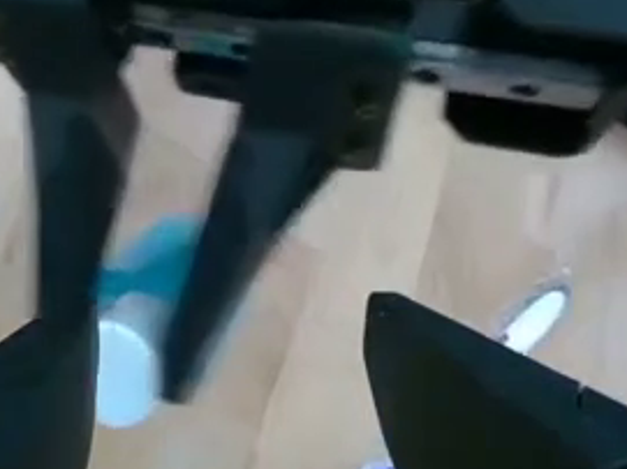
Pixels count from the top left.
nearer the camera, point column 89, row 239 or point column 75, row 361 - point column 75, row 361
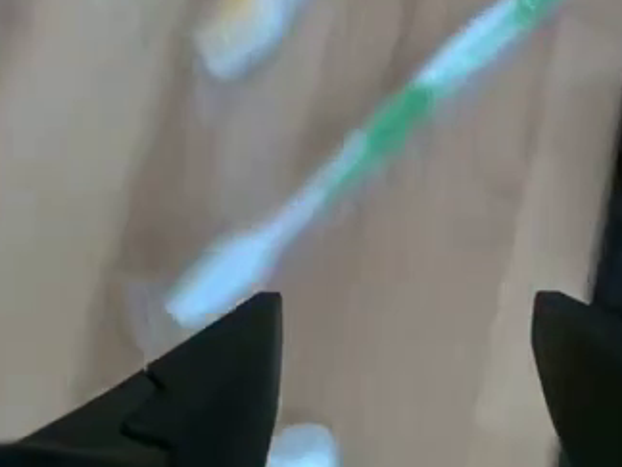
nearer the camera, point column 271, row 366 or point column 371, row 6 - point column 271, row 366
